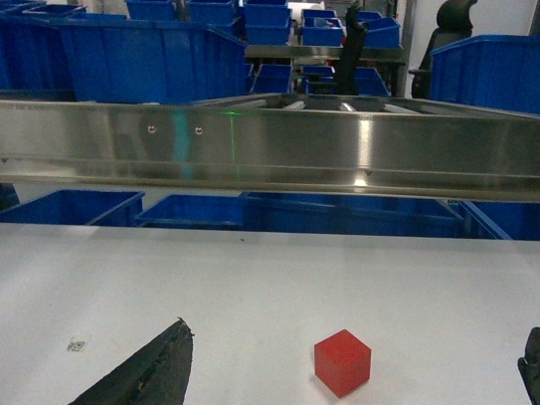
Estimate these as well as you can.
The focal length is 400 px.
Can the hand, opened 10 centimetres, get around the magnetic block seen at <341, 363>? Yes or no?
Yes
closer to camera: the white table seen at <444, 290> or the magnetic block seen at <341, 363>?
The magnetic block
